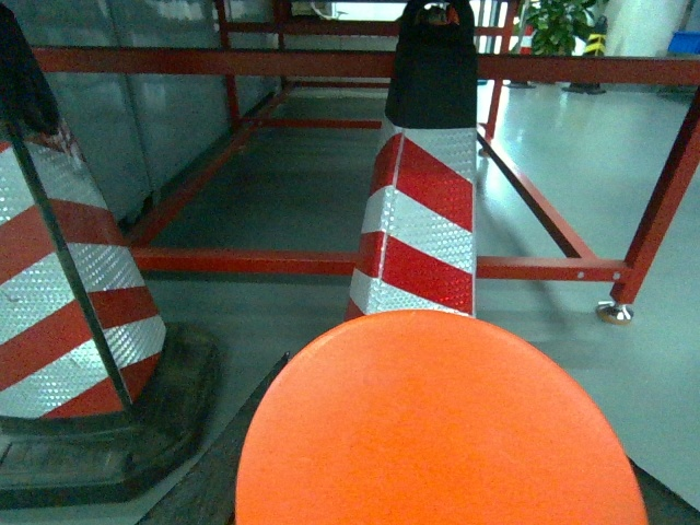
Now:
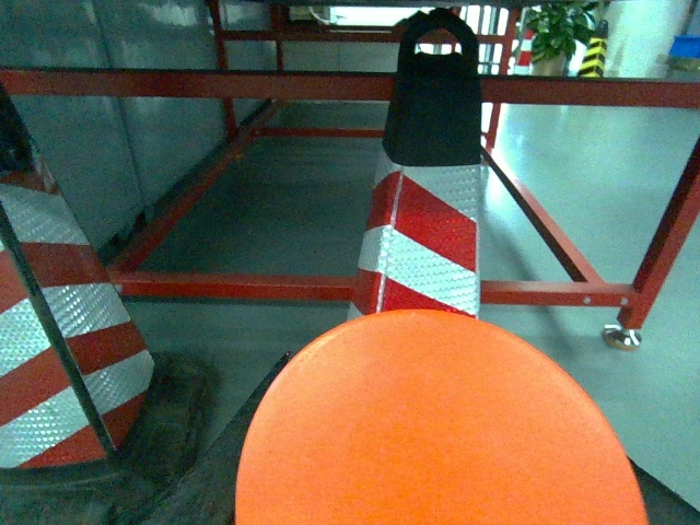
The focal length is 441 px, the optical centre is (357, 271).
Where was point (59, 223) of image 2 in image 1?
[82, 185]
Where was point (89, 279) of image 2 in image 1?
[107, 241]
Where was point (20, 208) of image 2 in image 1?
[47, 167]
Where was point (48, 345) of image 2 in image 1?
[72, 298]
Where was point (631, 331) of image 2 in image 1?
[624, 306]
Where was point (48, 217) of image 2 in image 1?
[72, 178]
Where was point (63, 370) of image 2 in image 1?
[86, 322]
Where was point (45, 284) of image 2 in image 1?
[70, 240]
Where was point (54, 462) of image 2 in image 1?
[75, 413]
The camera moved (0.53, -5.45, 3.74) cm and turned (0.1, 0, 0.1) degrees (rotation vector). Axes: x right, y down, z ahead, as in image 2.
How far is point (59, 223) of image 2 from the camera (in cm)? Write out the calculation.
Same point in image 1: (82, 185)
Lens distortion: small
With the camera's turn undone = (82, 185) rotated by (-0.1, 0, -0.1) degrees = (82, 186)
Shift in y = 186 - 223 = -37 px
Pixels from centre = 186 - 271 = -85 px
Depth = (focal length * move down - pixels from centre * move ahead) / shift = (441 * (-5.45) - (-85) * 3.74) / (-37) = (-2403.45 - (-317.9)) / (-37) = -2085.55 / (-37) = 56.4 cm
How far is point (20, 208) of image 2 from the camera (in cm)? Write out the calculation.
Same point in image 1: (47, 167)
Lens distortion: small
With the camera's turn undone = (47, 167) rotated by (-0.1, 0, -0.1) degrees = (47, 168)
Shift in y = 168 - 208 = -40 px
Pixels from centre = 168 - 271 = -103 px
Depth = (focal length * move down - pixels from centre * move ahead) / shift = (441 * (-5.45) - (-103) * 3.74) / (-40) = (-2403.45 - (-385.22)) / (-40) = -2018.23 / (-40) = 50.5 cm
